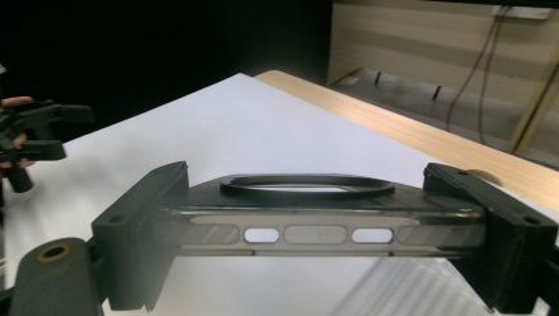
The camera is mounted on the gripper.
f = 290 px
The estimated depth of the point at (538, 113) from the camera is one hundred twenty-one centimetres.
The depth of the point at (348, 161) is forty-one centimetres.
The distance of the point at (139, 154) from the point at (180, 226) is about forty-six centimetres.
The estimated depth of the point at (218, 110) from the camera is fifty-eight centimetres.
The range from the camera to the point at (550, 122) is one hundred fifty centimetres.
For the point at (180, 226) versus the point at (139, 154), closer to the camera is the point at (180, 226).
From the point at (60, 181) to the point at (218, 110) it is twenty-nine centimetres.
